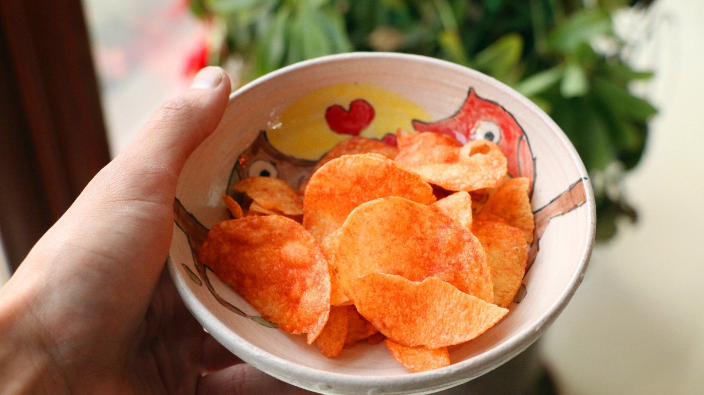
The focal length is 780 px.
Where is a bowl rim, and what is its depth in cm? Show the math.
Location: (403, 379)
Opposite edges: (262, 369), (576, 154)
Apparent size = √((576 - 262)² + (369 - 154)²) = 381 px
Physical size ≈ 12.6 cm
Distance = focal length × physical size / apparent size = 780 × 12.6 / 381 = 25.8 cm
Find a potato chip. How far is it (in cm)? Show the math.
Location: (410, 247)
Opposite edges: (340, 233), (486, 262)
Apparent size = √((486 - 340)² + (262 - 233)²) = 149 px
Physical size ≈ 5.6 cm
Distance = focal length × physical size / apparent size = 780 × 5.6 / 149 = 29.3 cm
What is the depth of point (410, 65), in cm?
34.5
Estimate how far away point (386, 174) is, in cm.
30.4
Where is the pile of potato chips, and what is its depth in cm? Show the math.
Location: (381, 246)
Opposite edges: (200, 260), (530, 232)
Apparent size = √((530 - 200)² + (260 - 232)²) = 331 px
Physical size ≈ 12.6 cm
Distance = focal length × physical size / apparent size = 780 × 12.6 / 331 = 29.7 cm
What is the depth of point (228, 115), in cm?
33.2
